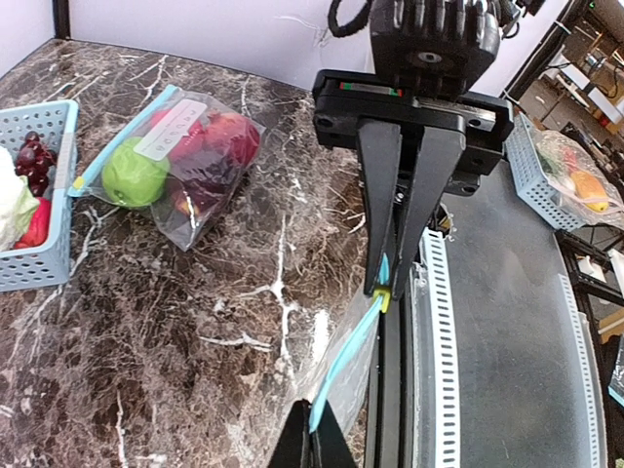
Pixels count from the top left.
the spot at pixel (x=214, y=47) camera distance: 609 mm.
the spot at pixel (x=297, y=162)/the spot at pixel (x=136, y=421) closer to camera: The spot at pixel (x=136, y=421).
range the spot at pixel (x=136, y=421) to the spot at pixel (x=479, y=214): 598 mm.
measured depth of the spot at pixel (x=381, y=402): 320 mm.
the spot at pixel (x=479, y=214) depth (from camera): 553 mm.
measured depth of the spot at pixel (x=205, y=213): 326 mm.
